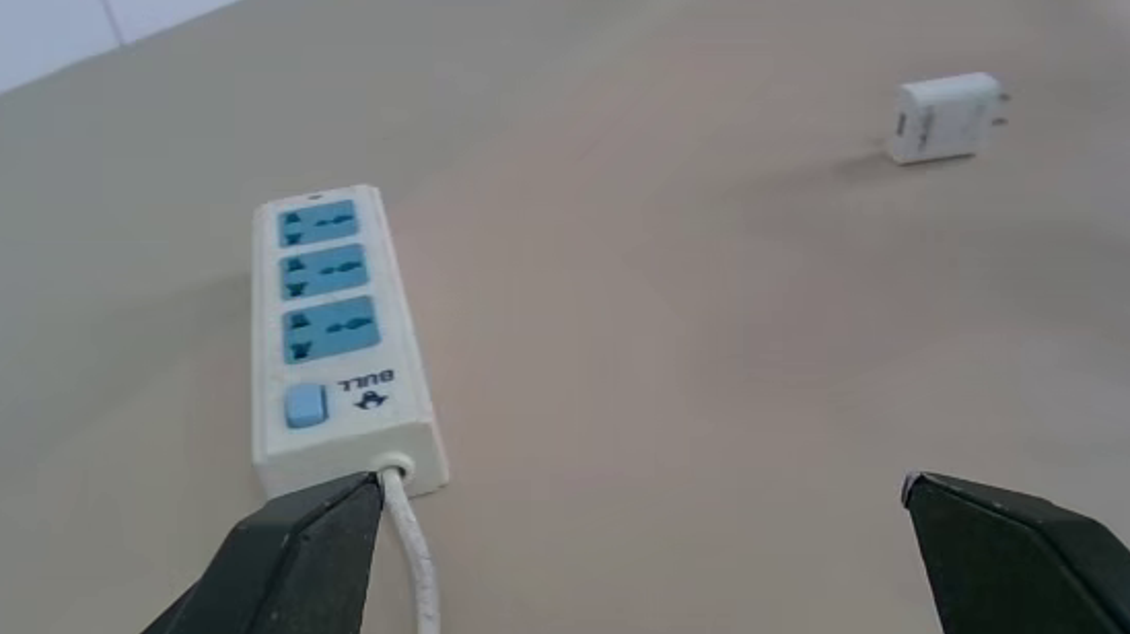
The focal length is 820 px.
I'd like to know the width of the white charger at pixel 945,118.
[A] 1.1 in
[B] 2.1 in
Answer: B
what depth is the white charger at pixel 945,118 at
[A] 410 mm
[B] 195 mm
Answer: A
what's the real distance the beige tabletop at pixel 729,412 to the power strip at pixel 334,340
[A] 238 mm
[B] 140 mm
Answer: B
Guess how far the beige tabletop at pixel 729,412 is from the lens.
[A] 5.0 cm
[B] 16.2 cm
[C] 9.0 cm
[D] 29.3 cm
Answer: D
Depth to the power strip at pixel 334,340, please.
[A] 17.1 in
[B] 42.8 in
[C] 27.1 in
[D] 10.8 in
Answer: D
